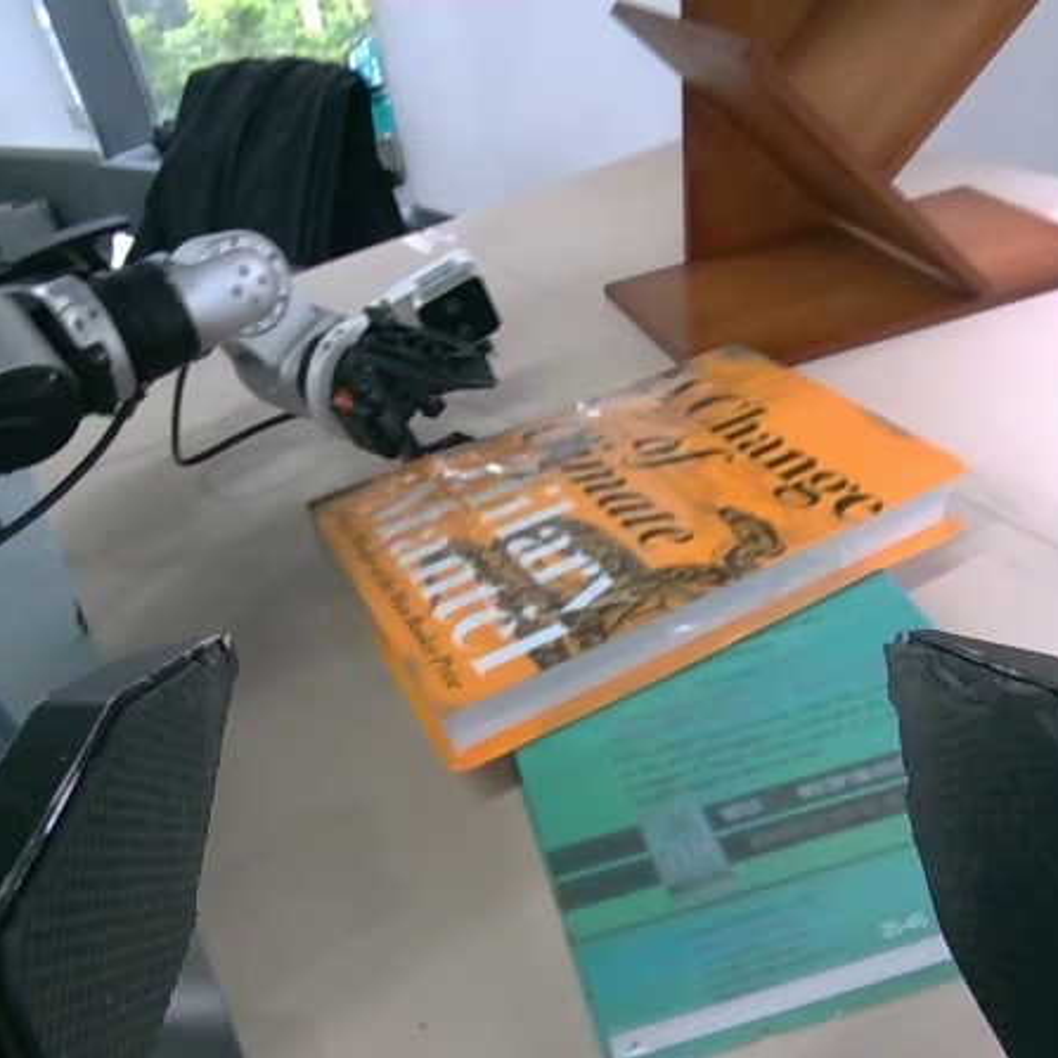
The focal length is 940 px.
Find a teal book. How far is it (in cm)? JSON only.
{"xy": [718, 817], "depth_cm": 29.4}
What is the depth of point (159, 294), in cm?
46.5
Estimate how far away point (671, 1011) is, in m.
0.26
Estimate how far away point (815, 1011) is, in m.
0.26
